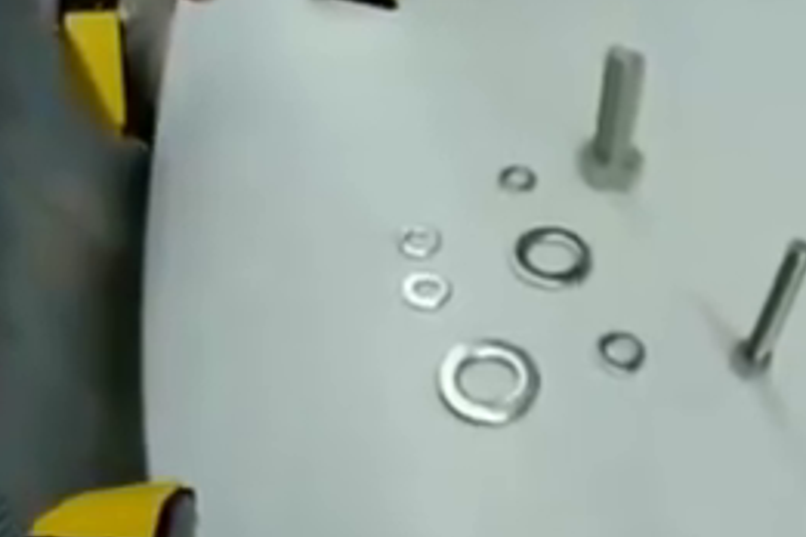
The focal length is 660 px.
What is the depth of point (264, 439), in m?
0.208
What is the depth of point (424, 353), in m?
0.240
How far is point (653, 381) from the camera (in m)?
0.233
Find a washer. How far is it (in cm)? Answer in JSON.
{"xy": [483, 412], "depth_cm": 22.1}
